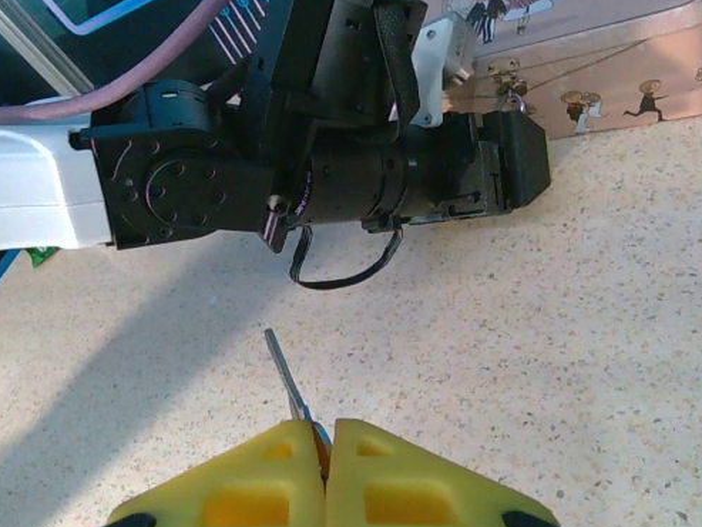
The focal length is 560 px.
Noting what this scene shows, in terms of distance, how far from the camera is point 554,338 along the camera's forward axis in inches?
13.12

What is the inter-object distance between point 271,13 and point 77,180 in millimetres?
112

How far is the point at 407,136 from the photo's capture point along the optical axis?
31.8 cm

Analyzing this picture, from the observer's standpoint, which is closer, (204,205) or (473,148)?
(204,205)

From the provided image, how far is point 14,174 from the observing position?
220 mm

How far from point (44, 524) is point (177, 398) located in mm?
140

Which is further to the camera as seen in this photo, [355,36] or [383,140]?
[383,140]

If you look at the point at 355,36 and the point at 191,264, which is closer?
the point at 355,36

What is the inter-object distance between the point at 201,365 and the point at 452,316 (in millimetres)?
214

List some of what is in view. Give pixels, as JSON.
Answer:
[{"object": "key", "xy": [286, 382]}]

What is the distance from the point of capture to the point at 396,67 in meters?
0.250

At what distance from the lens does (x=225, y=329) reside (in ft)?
1.547

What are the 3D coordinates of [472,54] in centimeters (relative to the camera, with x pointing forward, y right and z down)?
(37.3, 8.1, -14.0)

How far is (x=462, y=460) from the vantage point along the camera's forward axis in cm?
31.3

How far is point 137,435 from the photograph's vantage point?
0.442 metres

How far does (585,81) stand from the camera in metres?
0.382

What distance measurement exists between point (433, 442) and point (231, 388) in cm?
17.2

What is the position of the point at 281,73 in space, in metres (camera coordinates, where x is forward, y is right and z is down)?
(0.237, -0.030, -0.082)
